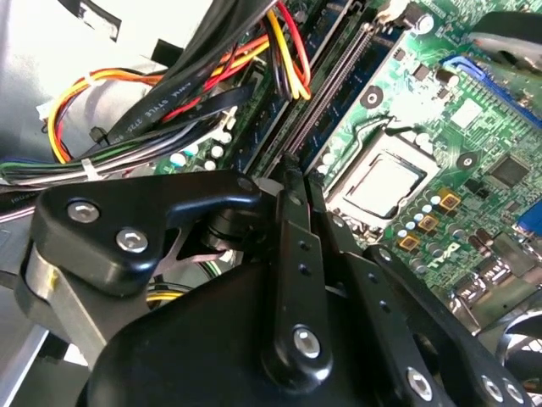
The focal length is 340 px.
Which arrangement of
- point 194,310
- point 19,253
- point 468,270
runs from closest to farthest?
1. point 194,310
2. point 19,253
3. point 468,270

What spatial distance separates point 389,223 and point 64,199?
18.2cm

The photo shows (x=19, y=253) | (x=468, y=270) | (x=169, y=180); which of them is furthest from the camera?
(x=468, y=270)

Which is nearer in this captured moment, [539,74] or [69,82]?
[539,74]

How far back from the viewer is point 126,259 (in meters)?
0.067

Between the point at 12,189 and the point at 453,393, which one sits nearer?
the point at 453,393

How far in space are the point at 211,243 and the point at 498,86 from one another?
15.3 cm

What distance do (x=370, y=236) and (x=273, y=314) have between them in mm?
161

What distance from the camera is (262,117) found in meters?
0.158

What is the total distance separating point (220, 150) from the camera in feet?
0.551

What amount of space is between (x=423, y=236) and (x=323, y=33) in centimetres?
15.6

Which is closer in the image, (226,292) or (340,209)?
(226,292)

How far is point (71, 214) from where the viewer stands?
70 mm

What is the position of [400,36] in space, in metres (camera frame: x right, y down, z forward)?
(0.053, -0.067, 0.134)

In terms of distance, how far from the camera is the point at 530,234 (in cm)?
22.6

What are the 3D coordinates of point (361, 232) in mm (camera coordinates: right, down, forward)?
(58, 20, 215)

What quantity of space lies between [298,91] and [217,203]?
0.043 metres

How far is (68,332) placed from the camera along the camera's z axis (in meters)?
0.070

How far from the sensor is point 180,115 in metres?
0.115

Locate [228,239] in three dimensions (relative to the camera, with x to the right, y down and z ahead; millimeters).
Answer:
(-14, 13, 113)

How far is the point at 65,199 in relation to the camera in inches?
2.88

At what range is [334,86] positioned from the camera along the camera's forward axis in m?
0.155

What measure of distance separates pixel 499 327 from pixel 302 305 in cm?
19.0
